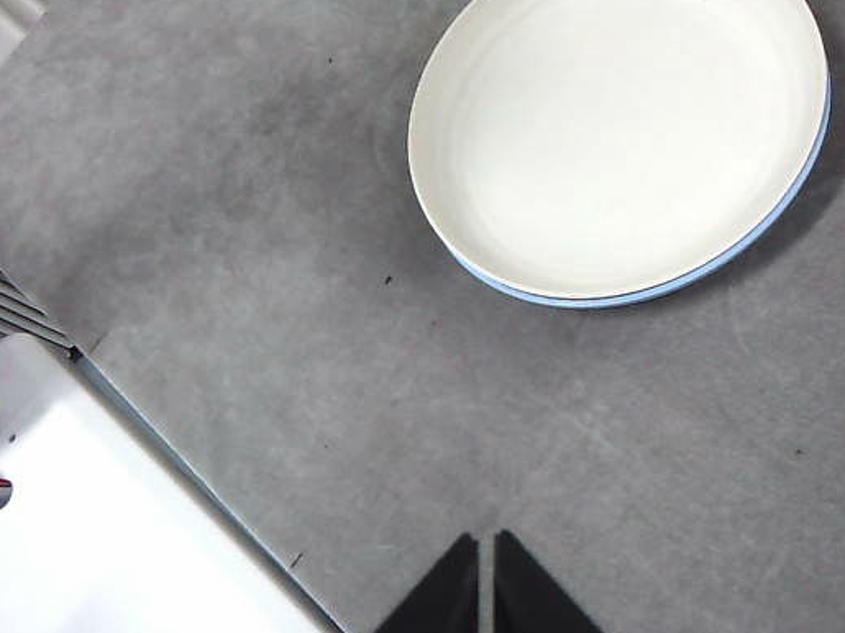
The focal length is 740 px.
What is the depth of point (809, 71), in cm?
33.4
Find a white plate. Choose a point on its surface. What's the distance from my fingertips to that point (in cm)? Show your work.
Where the fingertips would meet: at (488, 557), depth ~ 12.3 cm
White plate: at (609, 140), depth ~ 38.6 cm
Ahead = object depth - fingertip depth = 38.6 - 12.3 = 26.3 cm
Right of the fingertips ~ 6.5 cm
Down from the fingertips ~ -15.5 cm
Straight-line distance = sqrt(ahead**2 + right**2 + down**2) = sqrt(26.3**2 + 6.5**2 + (-15.5)**2) = 31.2 cm
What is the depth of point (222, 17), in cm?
55.6
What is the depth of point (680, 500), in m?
0.32
